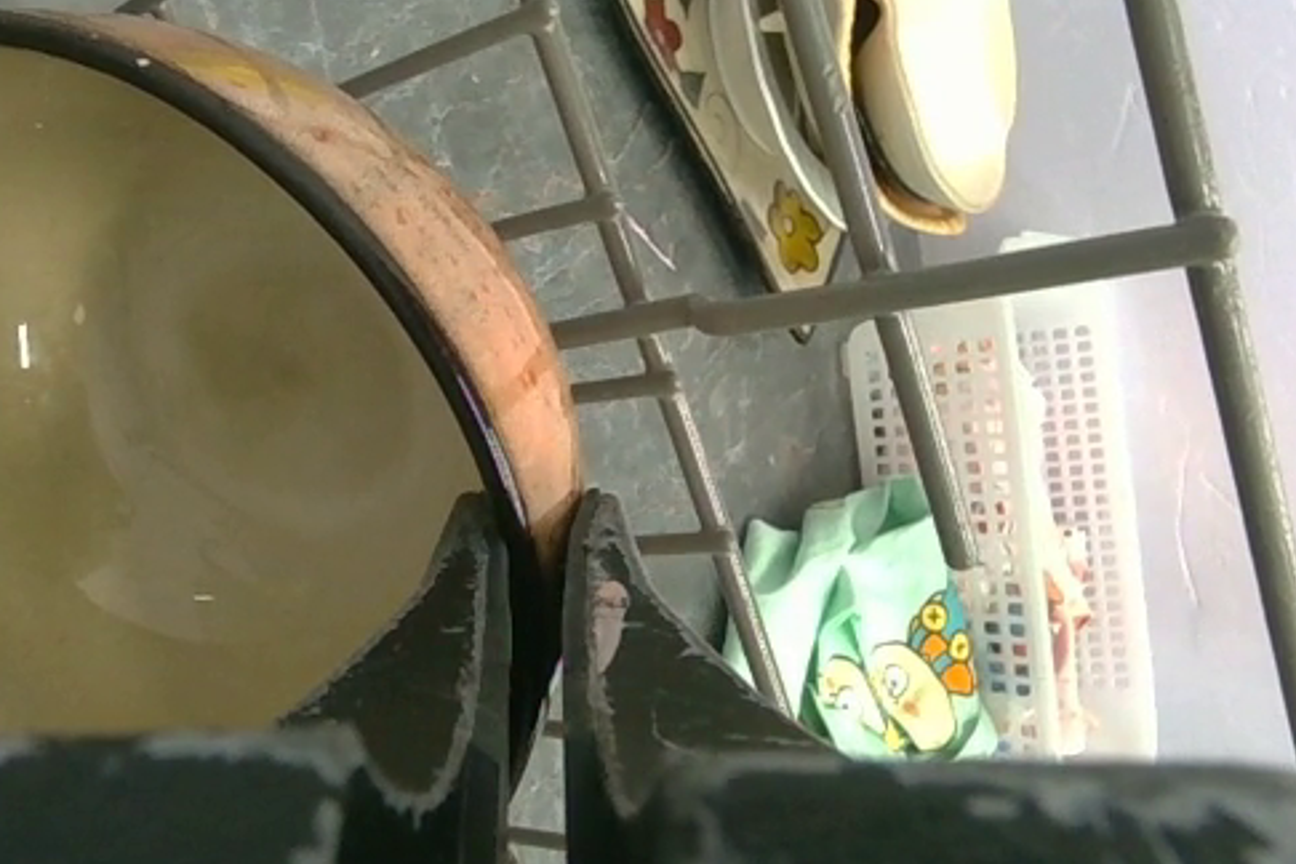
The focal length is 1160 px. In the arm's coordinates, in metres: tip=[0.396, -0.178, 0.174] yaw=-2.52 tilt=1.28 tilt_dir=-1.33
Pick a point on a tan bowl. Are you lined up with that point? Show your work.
Tan bowl: at (132, 334)
Spot straight below the gripper: (178, 542)
Gap right in the picture ≈ -0.013 m
Gap up in the picture ≈ 0.033 m
Picture right, in the arm's axes = (cos(yaw), sin(yaw)) = (cos(-2.52), sin(-2.52)) = (-0.813, -0.582)
Picture up, in the arm's axes = (-sin(yaw), cos(yaw)) = (0.582, -0.813)
Move = gap right · picture right + gap up · picture up = -0.013 · (-0.813, -0.582) + 0.033 · (0.582, -0.813) = (0.030, -0.019) m
Goal = tip + move = (0.396, -0.178) + (0.030, -0.019) = (0.426, -0.197) m
Distance to move = √(0.030² + (-0.019)²) = 0.036 m
Lined up (within 0.02 m)? 0.036 ≥ 0.02, so no
